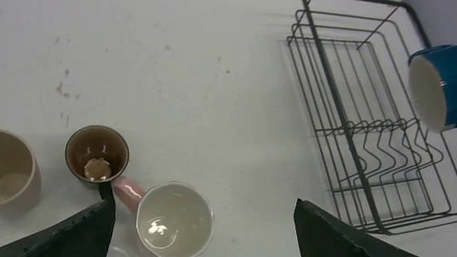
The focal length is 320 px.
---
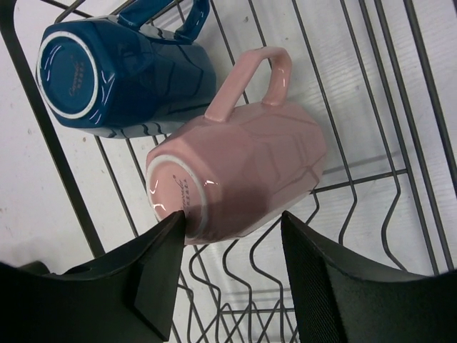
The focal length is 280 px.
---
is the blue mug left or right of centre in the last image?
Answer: left
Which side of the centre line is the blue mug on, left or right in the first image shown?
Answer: right
